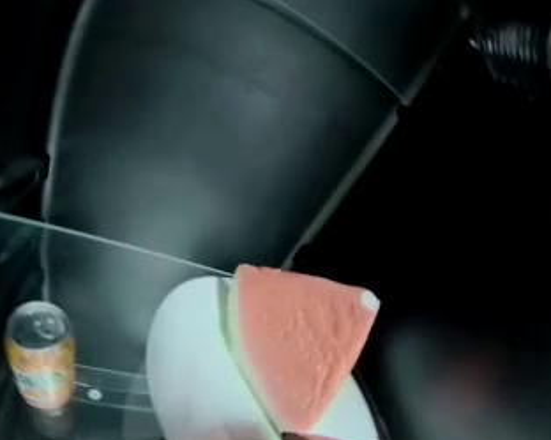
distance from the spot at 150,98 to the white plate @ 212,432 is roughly 25 centimetres
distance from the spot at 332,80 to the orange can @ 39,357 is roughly 36 centimetres
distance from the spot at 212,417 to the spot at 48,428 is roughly 29 centimetres
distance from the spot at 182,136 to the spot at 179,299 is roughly 17 centimetres
